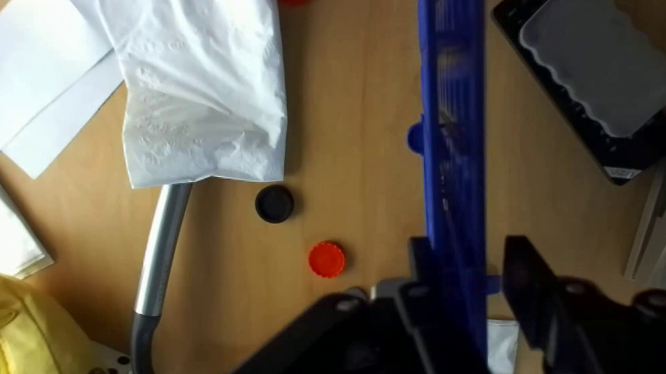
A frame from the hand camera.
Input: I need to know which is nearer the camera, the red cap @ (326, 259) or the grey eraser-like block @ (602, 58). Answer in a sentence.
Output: It's the grey eraser-like block.
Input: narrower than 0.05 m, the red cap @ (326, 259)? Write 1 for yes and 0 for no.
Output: 1
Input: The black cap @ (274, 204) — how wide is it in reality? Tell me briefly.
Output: Roughly 0.033 m.
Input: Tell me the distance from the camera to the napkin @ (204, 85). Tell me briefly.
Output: Around 0.374 m.
